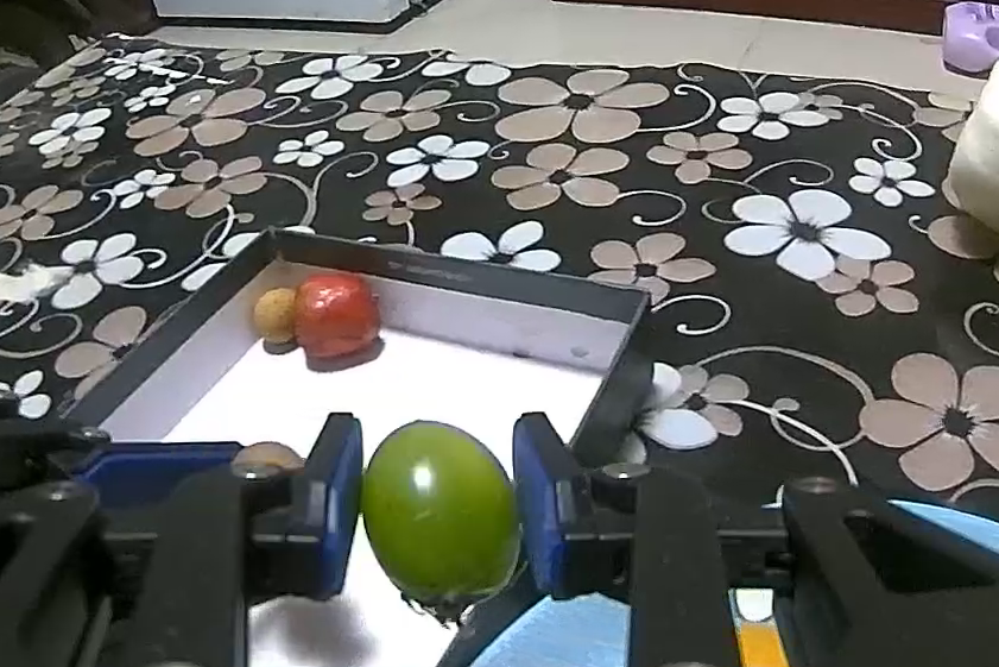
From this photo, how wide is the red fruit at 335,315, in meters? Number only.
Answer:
0.033
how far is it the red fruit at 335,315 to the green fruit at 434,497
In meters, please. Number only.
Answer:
0.219
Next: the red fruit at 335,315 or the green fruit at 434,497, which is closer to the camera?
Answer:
green fruit
